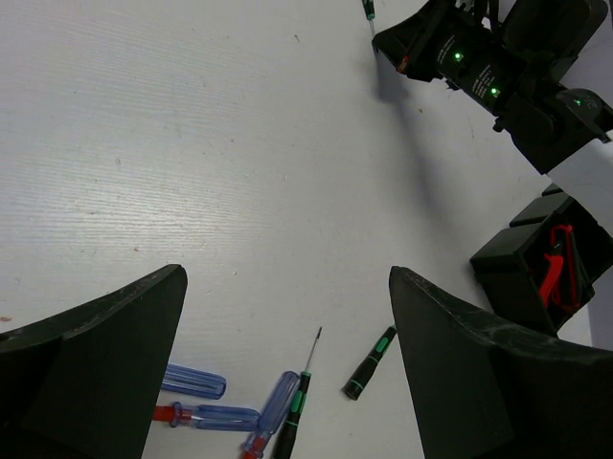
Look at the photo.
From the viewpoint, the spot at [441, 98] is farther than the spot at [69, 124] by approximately 9.5 inches.
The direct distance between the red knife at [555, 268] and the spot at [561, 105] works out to 9.7 inches.
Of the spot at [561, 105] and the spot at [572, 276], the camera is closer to the spot at [561, 105].
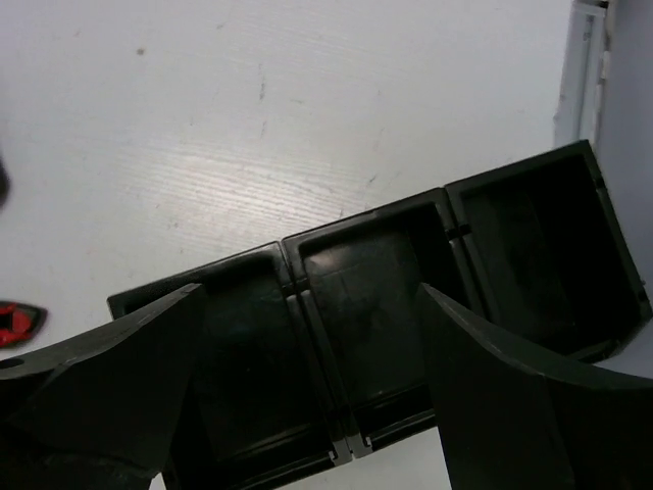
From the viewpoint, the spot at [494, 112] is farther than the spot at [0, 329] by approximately 2.4 inches.
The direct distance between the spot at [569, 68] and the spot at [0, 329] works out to 22.0 inches.
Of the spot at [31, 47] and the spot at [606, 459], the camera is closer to the spot at [606, 459].
